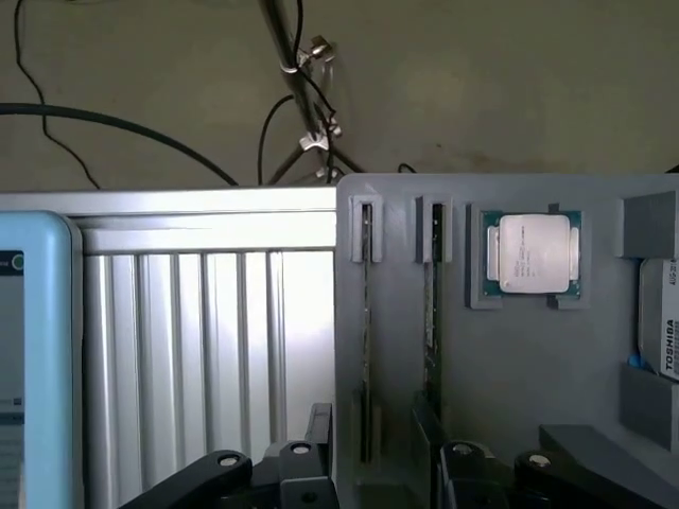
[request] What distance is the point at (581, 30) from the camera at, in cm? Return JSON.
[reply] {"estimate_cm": 108.1}
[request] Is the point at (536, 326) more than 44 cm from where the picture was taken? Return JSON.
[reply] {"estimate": false}
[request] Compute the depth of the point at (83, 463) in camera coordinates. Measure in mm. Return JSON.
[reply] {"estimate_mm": 245}
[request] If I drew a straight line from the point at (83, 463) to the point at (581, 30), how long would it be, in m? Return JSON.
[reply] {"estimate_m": 1.357}
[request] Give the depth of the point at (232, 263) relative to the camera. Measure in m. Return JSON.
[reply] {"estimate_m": 0.248}
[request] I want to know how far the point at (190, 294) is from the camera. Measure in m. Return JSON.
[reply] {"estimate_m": 0.248}
